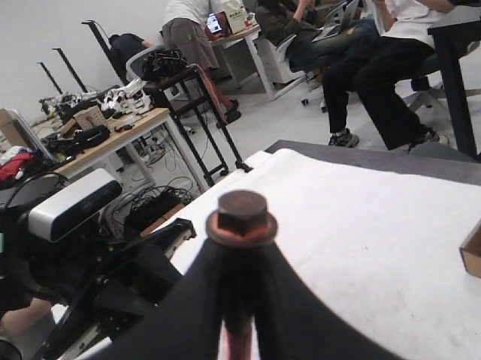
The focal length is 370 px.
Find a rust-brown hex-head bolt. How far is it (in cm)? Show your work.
Location: (243, 223)
Edges: (208, 218), (274, 218)
Span in pixels = 274 - 208 = 66 px
Actual span ≈ 1.9 cm
Distance = focal length × actual span / span in pixels = 370 × 1.9 / 66 = 10.7 cm
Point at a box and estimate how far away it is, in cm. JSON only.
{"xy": [470, 249], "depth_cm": 42.2}
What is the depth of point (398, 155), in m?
0.699
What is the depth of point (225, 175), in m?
2.689
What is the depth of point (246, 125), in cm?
344.5
